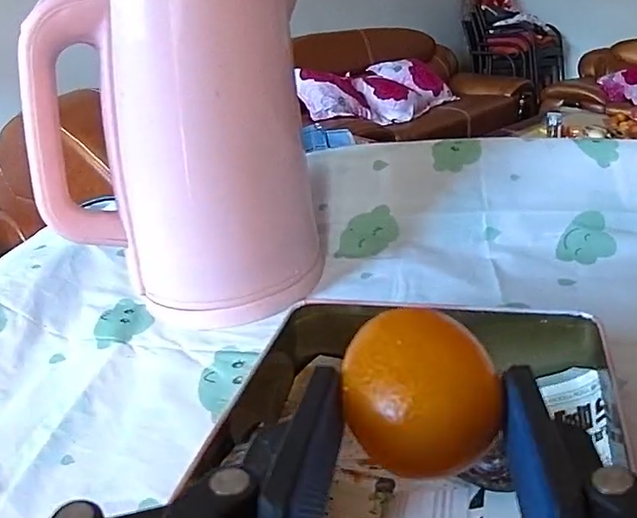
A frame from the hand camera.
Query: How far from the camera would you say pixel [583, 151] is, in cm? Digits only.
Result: 41.9
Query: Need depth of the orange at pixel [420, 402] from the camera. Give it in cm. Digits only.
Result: 10.1
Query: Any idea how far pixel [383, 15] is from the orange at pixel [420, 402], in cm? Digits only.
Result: 382.4
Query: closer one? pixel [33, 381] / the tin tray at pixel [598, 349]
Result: tin tray at pixel [598, 349]
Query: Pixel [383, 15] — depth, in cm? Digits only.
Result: 347.4
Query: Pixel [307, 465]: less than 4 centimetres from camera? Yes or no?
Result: No
